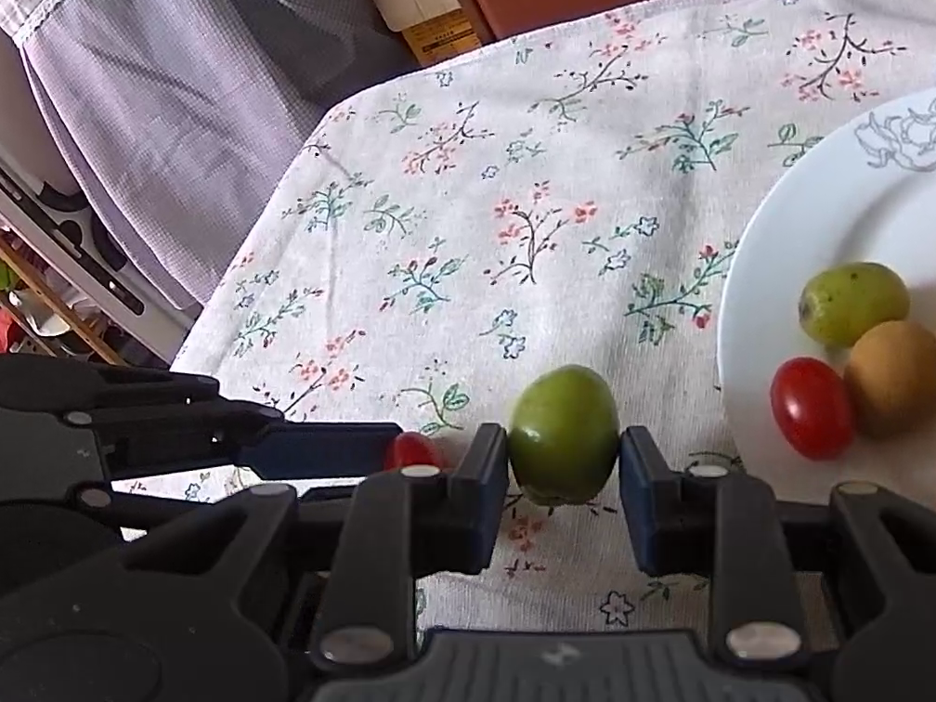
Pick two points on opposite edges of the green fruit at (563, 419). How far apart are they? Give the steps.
True size ≈ 3.0 cm
Endpoints: (563, 367), (563, 503)
Apparent size = 503 − 367 = 136 px
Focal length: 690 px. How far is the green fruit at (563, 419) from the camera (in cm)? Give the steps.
Depth = focal length × true size / apparent size = 690 × 3.0 / 136 = 15.2 cm
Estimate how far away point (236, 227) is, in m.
0.607
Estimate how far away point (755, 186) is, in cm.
25.2
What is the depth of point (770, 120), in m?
0.271
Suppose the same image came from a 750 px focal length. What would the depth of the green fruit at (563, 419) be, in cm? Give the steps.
Depth = focal length × true size / apparent size = 750 × 3.0 / 136 = 16.5 cm
